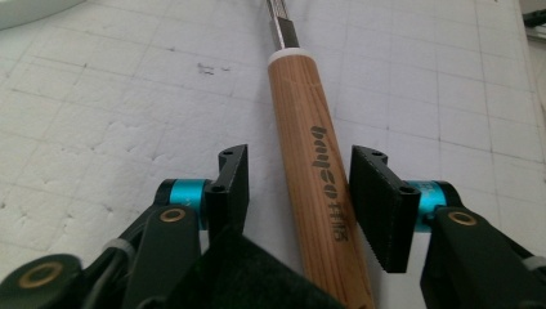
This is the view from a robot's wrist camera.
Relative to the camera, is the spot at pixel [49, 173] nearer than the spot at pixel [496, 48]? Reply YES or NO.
YES
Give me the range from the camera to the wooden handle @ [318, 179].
95 millimeters
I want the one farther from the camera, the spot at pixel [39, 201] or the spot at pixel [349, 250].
the spot at pixel [39, 201]
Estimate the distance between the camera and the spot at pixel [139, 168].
113 millimeters
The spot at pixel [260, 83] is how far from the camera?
132 millimeters
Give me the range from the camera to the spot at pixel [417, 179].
117 millimeters
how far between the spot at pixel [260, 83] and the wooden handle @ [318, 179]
61 millimeters
